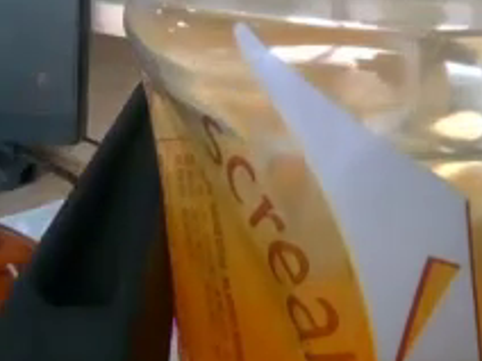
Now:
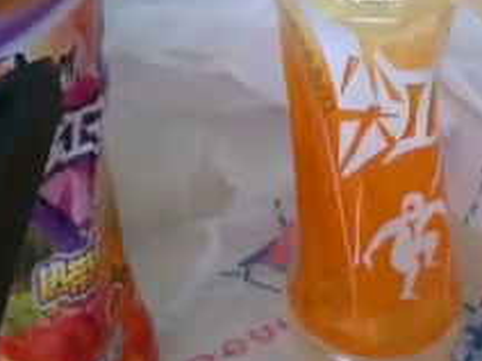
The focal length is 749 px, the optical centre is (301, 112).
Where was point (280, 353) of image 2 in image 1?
out of view
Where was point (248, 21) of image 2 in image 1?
hidden
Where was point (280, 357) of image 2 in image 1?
out of view
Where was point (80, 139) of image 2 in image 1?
out of view
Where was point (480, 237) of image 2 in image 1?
out of view
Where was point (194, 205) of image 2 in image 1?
out of view
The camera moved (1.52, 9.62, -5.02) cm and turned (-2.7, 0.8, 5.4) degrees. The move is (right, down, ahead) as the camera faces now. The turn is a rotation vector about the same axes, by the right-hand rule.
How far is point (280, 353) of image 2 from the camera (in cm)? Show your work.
Match in image 1: out of view, so can't triangulate
Estimated depth ≈ 30.8 cm
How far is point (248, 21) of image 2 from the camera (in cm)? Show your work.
Match in image 1: hidden, so can't triangulate
Estimated depth ≈ 35.1 cm
